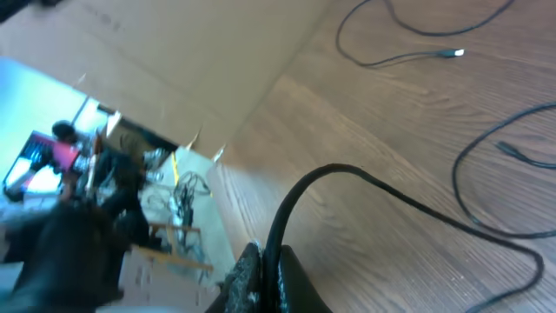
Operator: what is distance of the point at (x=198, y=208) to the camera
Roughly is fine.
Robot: The point at (x=198, y=208) sits about 279 cm away.
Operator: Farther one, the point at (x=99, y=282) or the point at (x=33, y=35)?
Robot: The point at (x=33, y=35) is deeper.
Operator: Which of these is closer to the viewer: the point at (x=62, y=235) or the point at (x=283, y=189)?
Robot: The point at (x=62, y=235).
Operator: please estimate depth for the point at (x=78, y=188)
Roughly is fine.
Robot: It's roughly 246 cm from the lens.
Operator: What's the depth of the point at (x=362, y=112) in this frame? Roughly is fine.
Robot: It's 59 cm away.
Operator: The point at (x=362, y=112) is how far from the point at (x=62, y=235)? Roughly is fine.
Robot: Close to 53 cm.
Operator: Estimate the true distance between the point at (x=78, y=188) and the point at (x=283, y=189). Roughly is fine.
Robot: Straight line: 252 cm.
